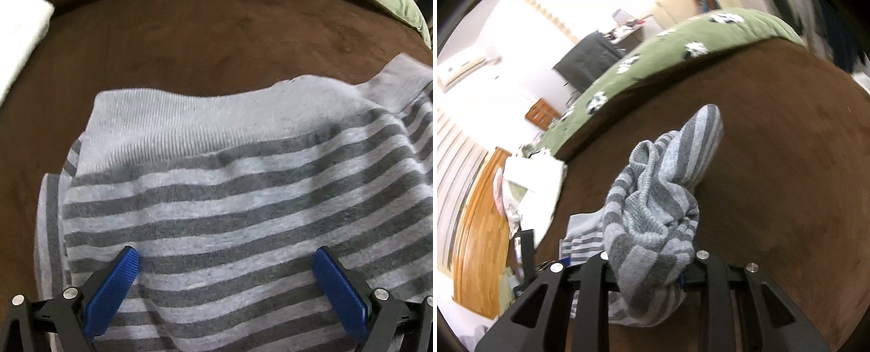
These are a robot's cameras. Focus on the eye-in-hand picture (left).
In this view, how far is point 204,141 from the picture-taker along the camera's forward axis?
0.412 feet

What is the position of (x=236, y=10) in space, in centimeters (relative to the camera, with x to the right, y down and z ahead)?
(2.9, -25.6, 25.9)

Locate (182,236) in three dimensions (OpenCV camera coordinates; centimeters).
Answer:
(-1.8, 3.1, 10.6)

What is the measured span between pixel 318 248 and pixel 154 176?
0.101 m

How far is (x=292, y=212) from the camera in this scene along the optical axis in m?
0.115

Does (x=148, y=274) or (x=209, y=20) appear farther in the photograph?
(x=209, y=20)

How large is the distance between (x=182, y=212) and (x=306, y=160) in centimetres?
8.1

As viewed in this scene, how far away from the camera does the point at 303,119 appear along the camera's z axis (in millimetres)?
132

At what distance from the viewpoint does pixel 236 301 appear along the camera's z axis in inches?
3.78

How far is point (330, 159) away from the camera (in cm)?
12.3

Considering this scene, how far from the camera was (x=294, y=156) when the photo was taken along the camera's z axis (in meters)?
0.127

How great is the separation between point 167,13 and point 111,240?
31.2 centimetres

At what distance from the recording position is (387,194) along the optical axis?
10.9 cm

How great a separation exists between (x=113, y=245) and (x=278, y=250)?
0.301 ft

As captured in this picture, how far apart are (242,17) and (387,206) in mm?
301

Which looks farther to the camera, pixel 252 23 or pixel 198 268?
pixel 252 23

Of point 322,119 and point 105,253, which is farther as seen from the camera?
point 322,119

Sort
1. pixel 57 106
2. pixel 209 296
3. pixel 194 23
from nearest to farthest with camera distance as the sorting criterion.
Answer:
1. pixel 209 296
2. pixel 57 106
3. pixel 194 23

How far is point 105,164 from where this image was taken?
0.121 meters

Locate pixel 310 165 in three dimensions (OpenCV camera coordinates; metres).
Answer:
(0.058, -0.007, 0.125)

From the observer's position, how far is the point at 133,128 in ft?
0.427

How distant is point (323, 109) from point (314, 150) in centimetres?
3.3

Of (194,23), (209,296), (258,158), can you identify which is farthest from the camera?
(194,23)
